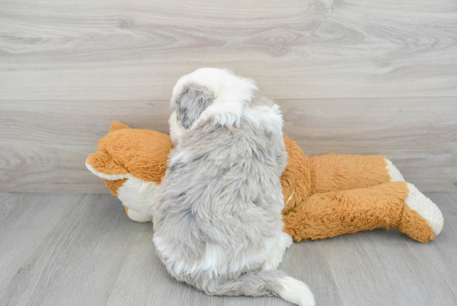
What's the physical length of the orange plush fox toy at pixel (304,186)?
A) 22 inches
B) 36 inches
A)
